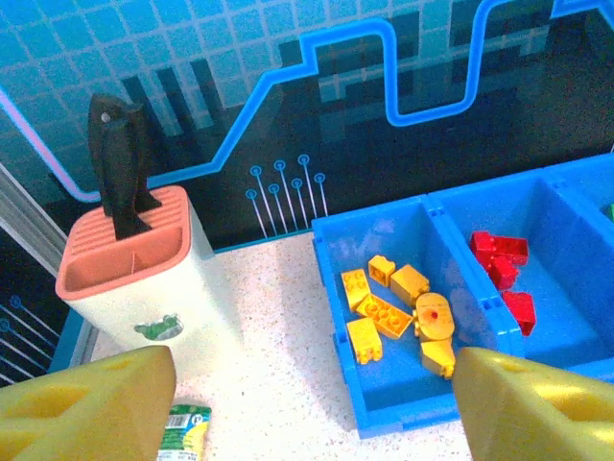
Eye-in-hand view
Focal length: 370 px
Where do I need to move, side to side and up and down, to be pointing at the green packet @ [186, 427] in centimeters?
left by 13.8 / down by 30.8
Euclidean distance, fingertips → the yellow lego @ [366, 340] in centimeters? Number only.
36.2
Along the approach direction, how far must the gripper still advance to reach the yellow brick @ [382, 268] in centimeters? Number only.
36.2
Identify whether the yellow brick @ [382, 268] is left or right of the gripper in the image.
right
